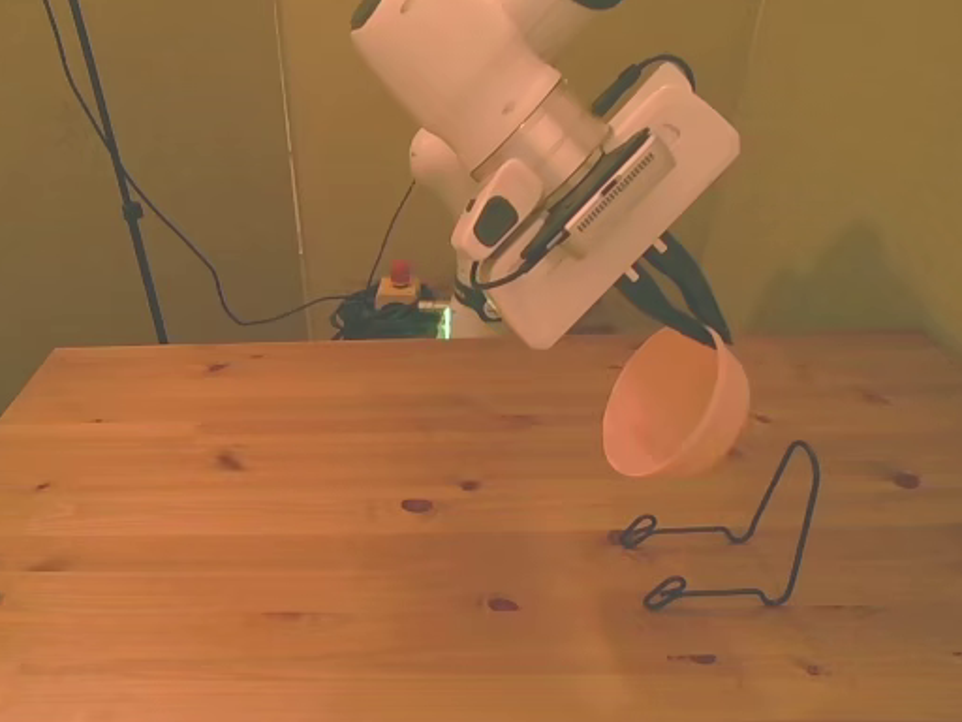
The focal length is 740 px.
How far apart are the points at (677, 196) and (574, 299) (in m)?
0.096
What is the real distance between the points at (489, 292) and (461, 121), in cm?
11.3
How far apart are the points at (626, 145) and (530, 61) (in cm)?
8.6
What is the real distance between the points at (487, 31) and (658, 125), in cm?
13.3
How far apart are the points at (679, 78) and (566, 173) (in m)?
0.112
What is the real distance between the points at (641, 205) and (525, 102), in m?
0.111
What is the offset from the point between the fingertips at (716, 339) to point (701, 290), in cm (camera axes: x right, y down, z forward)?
-2.0, -3.3, -2.0
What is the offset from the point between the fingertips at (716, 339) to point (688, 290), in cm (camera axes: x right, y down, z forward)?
-2.9, -3.3, -2.1
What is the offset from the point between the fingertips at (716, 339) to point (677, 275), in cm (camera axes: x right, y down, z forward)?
-3.9, -4.3, -2.4
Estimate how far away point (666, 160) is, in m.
0.499
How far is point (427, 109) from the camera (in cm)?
48.0
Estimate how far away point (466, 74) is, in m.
0.458
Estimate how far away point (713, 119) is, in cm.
49.3
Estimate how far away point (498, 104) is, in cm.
46.6
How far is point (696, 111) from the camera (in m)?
0.492
